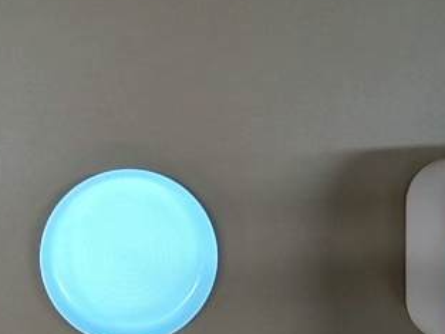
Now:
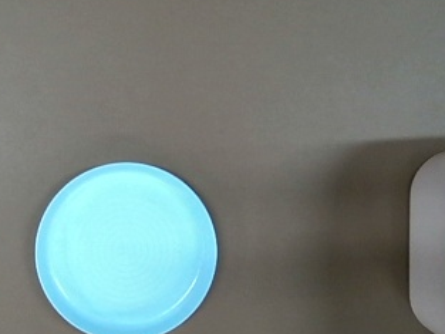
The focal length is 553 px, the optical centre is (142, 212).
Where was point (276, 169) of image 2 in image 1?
[275, 176]
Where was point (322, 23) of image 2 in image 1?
[319, 35]
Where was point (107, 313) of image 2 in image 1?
[110, 316]
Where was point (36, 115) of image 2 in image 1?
[41, 123]
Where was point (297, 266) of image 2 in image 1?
[296, 271]
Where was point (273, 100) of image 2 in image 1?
[273, 109]
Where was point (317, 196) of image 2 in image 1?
[316, 203]
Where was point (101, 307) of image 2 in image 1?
[104, 311]
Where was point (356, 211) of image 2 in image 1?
[353, 217]
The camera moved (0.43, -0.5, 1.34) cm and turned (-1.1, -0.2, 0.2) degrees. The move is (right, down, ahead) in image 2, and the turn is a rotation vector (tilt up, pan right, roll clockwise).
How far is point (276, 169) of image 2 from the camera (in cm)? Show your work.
Match in image 1: (275, 176)
Lens distortion: small
Corrected for the turn = (275, 176) rotated by (1.1, 0.2, -0.2) degrees = (277, 165)
Disparity in y = 165 - 169 = -4 px, too small to triangulate
Depth ≈ 57.9 cm
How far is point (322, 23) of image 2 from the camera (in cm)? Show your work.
Match in image 1: (319, 35)
Lens distortion: small
Corrected for the turn = (319, 35) rotated by (1.1, 0.2, -0.2) degrees = (322, 22)
Disparity in y = 22 - 23 = -1 px, too small to triangulate
Depth ≈ 56.6 cm
